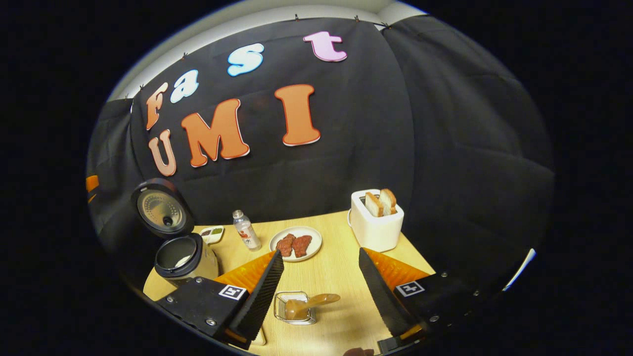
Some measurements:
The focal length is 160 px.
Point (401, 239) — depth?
The camera is 45.4 cm from point (401, 239).

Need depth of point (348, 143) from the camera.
68.7 cm from the camera.

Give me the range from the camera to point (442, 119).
Estimated at 47.6 cm.

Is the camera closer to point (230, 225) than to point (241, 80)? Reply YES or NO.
NO.

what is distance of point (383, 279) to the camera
Depth: 7.8 cm.

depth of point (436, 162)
I'd estimate 57.4 cm.

